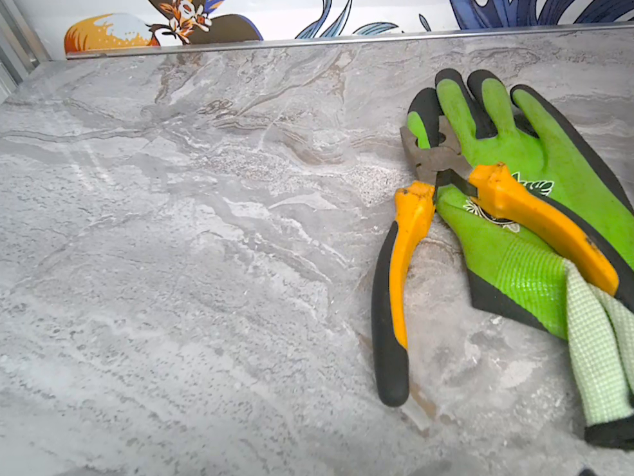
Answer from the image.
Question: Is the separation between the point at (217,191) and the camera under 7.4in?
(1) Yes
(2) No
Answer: 2

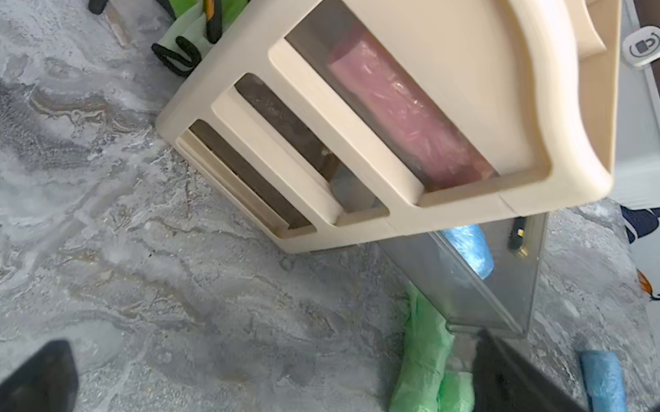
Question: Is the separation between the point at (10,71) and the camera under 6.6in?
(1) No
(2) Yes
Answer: 1

